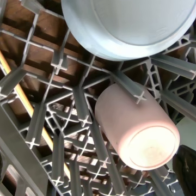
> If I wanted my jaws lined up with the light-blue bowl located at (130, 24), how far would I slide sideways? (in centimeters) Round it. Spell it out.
Three centimetres to the right.
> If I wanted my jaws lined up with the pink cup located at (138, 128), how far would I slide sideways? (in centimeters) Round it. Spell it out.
Five centimetres to the right.
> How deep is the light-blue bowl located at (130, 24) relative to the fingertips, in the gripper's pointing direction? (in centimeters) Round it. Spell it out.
Seven centimetres.
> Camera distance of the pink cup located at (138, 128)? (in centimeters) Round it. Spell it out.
Fifteen centimetres.
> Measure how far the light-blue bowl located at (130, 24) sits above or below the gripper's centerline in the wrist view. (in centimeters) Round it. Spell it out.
Seven centimetres up.
